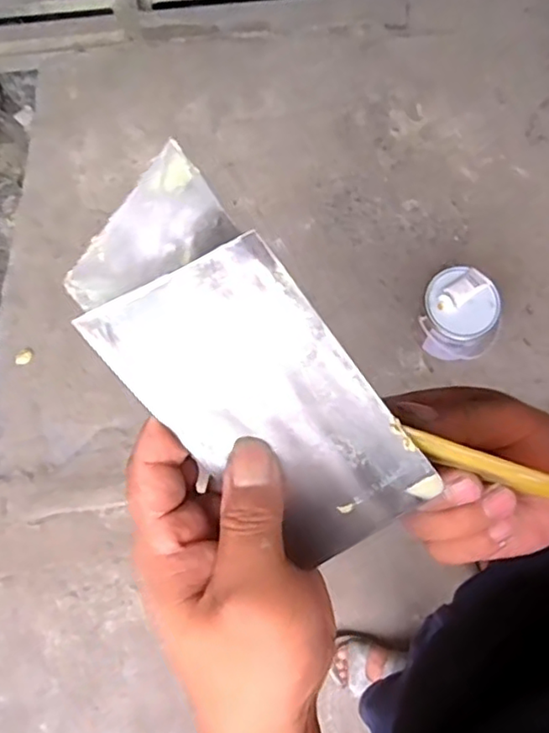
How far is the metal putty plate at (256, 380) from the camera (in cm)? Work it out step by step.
Endpoints: (162, 275), (360, 541)
Physical span ≈ 12.8 cm
Span in pixels = sqrt((360 - 162)^2 + (541 - 275)^2) = 332 px
Focal length ≈ 610 px
Depth = focal length * physical span / span in pixels = 610 * 12.8 / 332 = 23.5 cm
